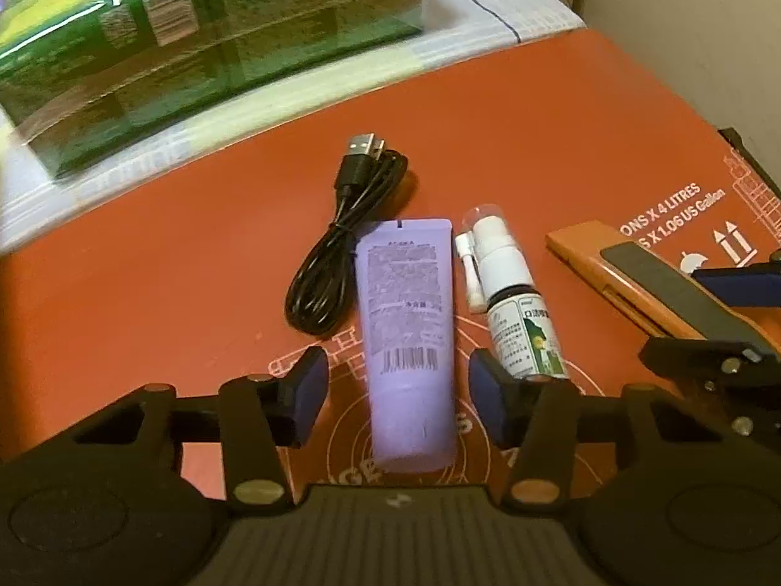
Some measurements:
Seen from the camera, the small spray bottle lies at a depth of 7 inches.
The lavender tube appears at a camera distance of 6 inches.
